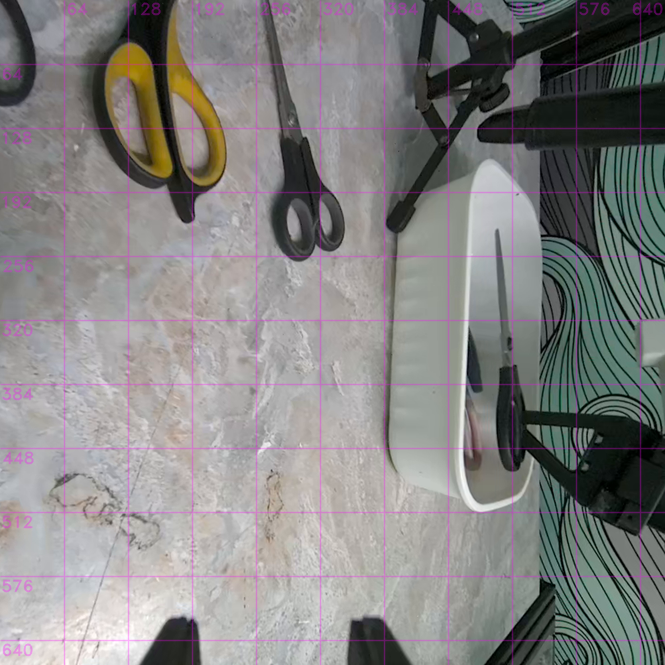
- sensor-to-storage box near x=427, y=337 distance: 32.9cm.
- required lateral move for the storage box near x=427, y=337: Right.
